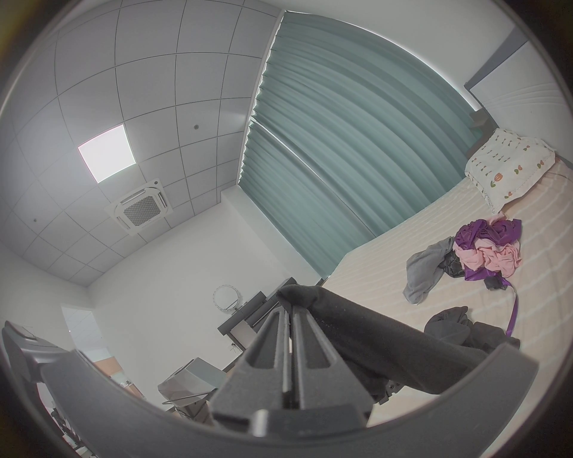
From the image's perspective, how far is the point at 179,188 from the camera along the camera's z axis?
7.499ft

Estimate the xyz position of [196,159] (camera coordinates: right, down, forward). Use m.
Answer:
(-1.415, -1.104, 2.109)

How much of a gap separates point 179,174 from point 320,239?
2.552m

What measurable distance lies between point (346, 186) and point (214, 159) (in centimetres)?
217.3

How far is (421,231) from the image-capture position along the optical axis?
81.4 cm

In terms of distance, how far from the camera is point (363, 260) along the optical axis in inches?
50.83

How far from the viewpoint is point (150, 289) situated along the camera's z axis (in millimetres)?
2253

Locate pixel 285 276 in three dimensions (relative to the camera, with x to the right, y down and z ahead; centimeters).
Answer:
(-0.4, 97.4, 308.9)

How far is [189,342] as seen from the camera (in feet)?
6.928

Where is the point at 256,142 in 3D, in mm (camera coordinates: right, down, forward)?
(-494, -1474, 2383)

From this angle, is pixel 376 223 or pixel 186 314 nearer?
pixel 376 223

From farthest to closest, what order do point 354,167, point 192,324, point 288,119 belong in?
point 192,324 → point 288,119 → point 354,167

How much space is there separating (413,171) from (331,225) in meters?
1.330

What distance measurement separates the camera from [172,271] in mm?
2553

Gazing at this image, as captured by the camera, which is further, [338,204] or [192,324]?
[192,324]

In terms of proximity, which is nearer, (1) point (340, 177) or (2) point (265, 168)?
(1) point (340, 177)

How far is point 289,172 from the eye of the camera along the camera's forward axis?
2.282 m

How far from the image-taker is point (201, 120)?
1.639 m

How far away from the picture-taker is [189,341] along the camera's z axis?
2.115 meters

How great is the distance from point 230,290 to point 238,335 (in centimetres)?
86.5

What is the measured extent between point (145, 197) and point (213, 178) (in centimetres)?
129.1

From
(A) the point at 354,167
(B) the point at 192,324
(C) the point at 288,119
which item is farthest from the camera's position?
(B) the point at 192,324

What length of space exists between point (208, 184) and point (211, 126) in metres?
1.224
